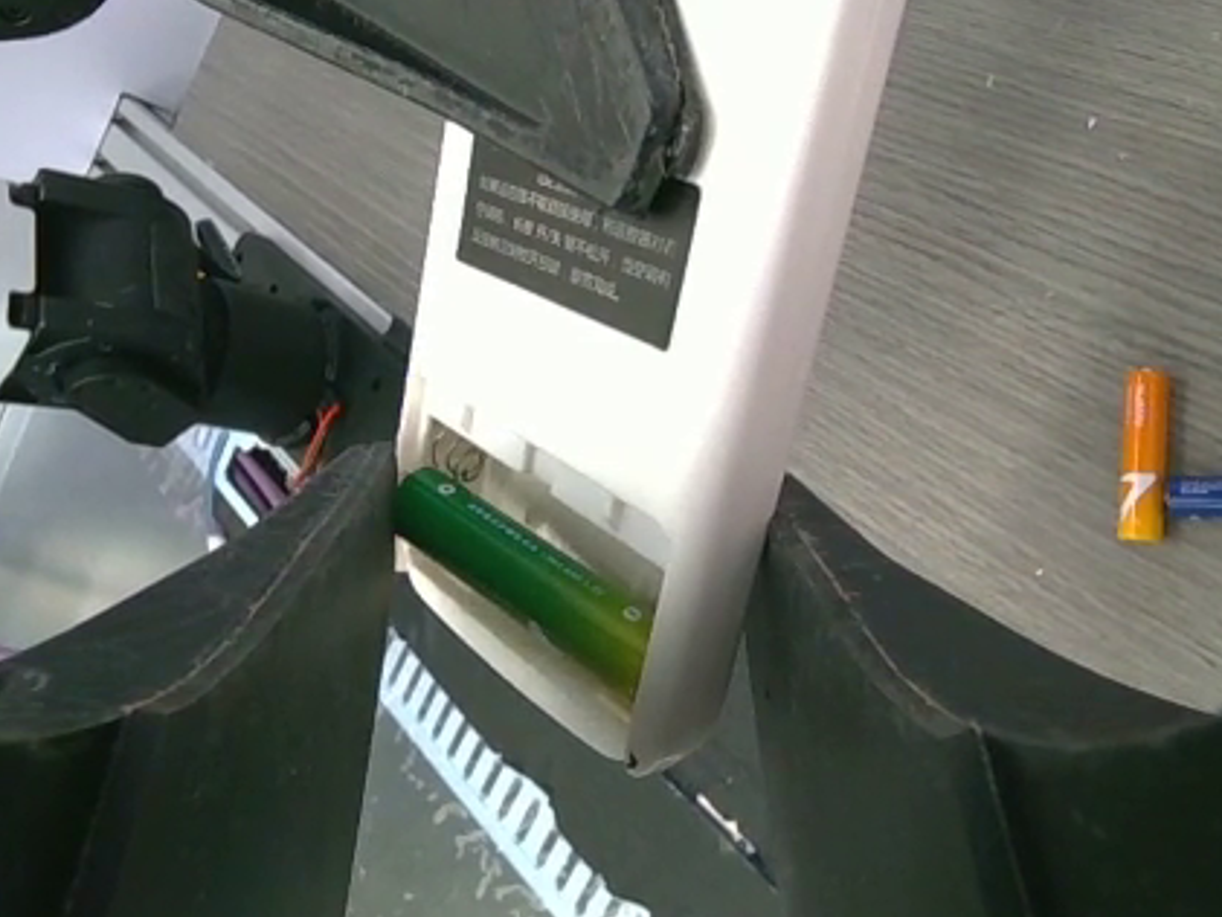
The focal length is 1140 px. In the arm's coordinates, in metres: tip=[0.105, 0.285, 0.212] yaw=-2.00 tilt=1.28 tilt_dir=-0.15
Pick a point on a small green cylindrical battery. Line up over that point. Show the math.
Small green cylindrical battery: at (497, 555)
Spot straight below the gripper: (1094, 591)
Error right in the picture ≈ 0.005 m, ignoring height (the point only appears left of the landing spot because of the viewpoint)
Error up in the picture ≈ -0.010 m, ignoring height (the point only appears above the landing spot because of the viewpoint)
Picture right, in the arm's axes = (cos(yaw), sin(yaw)) = (cos(-2.00), sin(-2.00)) = (-0.416, -0.909)
Picture up, in the arm's axes = (-sin(yaw), cos(yaw)) = (0.909, -0.416)
Move = error right × picture right + error up × picture up = 0.005 × (-0.416, -0.909) + (-0.010) × (0.909, -0.416) = (-0.011, 0.000) m
New position = tip + move = (0.105, 0.285) + (-0.011, 0.000) = (0.094, 0.285) m
Length of the move = √((-0.011)² + 0.000²) = 0.011 m
Lined up to begin with (within 0.02 m)? 0.011 < 0.02, so yes
